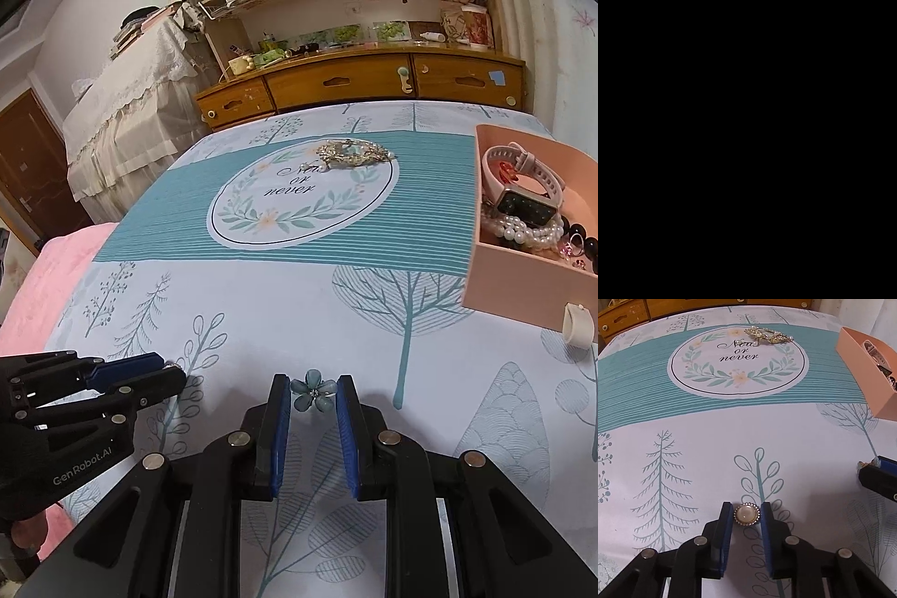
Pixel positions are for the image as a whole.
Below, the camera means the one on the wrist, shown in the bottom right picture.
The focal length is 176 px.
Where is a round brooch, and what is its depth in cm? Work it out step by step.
Pixel: (747, 514)
Opposite edges: (747, 502), (747, 526)
Span in the image = 526 - 502 = 24 px
Real span ≈ 1.8 cm
Depth = focal length × real span / span in the image = 176 × 1.8 / 24 = 13.2 cm
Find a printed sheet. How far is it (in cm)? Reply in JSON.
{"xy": [695, 457], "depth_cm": 14.7}
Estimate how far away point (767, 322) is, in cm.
27.4
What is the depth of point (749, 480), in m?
0.140
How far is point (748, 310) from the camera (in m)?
0.311
